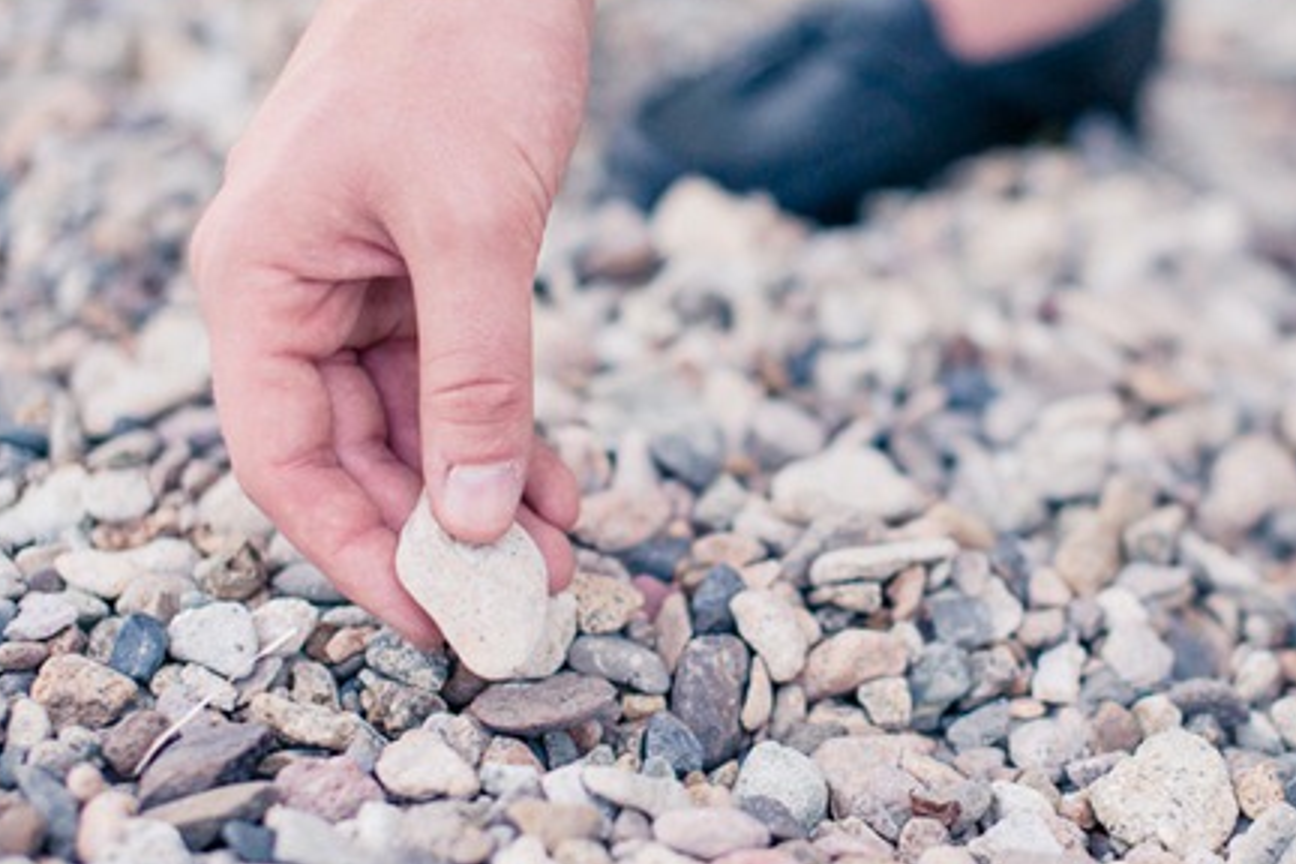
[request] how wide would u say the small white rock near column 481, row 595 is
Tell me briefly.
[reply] Just about 0.030 metres.
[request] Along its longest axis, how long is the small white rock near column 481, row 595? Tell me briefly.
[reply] It measures roughly 0.050 metres.
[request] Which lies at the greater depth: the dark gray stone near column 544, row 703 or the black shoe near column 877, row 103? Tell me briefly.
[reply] The black shoe is deeper.
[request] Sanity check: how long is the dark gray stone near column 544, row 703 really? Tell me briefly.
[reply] 0.036 metres or so.
